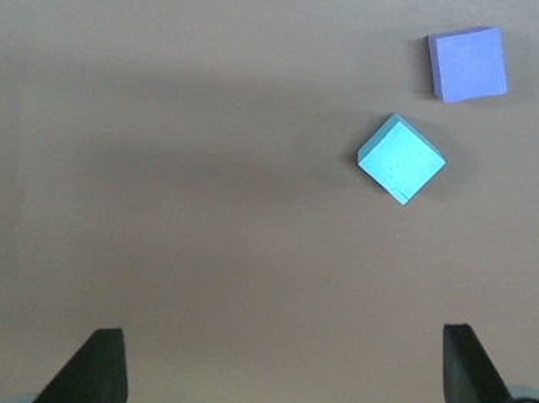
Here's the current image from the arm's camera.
Input: Can you confirm the jaws are lined up with the light blue block near (397, 155) to within 4.4 cm? Answer yes or no.
Output: no
Input: How deep is the light blue block near (397, 155) relative to the fingertips, in the gripper's pointing direction (centimeters)?
Output: about 35.7 cm
